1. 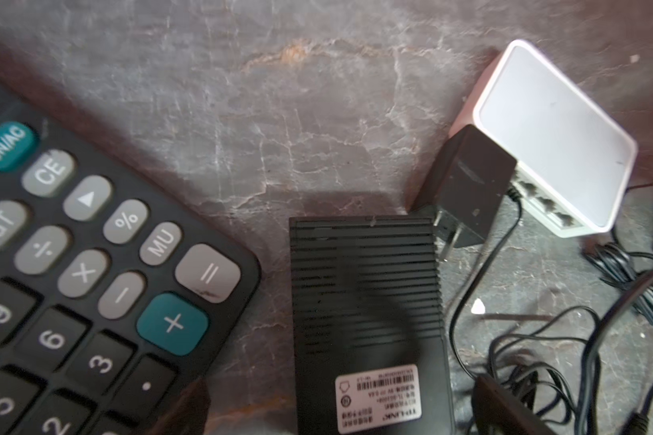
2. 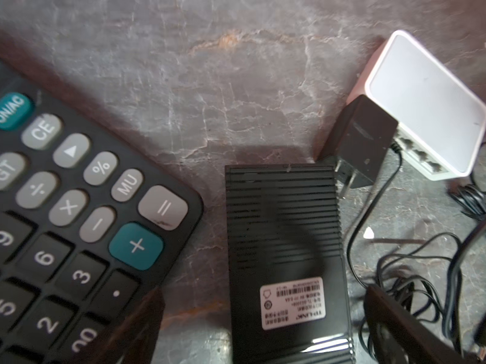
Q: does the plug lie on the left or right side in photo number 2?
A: Right
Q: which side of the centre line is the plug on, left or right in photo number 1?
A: Right
